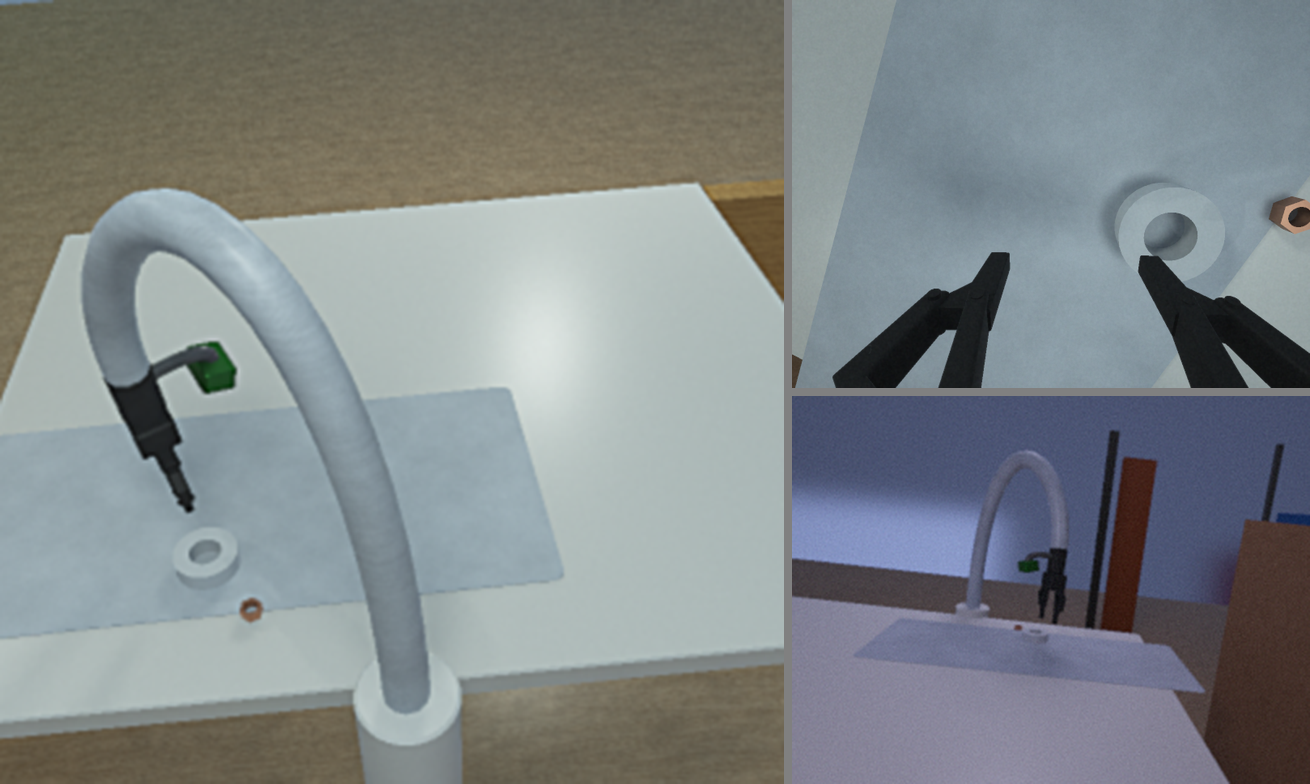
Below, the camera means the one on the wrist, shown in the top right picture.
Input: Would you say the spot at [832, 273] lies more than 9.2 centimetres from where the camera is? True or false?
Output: true
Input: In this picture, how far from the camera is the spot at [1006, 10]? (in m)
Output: around 0.155 metres
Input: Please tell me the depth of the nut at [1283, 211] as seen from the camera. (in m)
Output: around 0.151 metres
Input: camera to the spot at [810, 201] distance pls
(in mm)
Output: around 203 millimetres
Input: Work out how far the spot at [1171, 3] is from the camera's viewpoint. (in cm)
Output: around 14.4 centimetres
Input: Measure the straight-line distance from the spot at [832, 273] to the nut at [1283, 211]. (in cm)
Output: around 34.4 centimetres
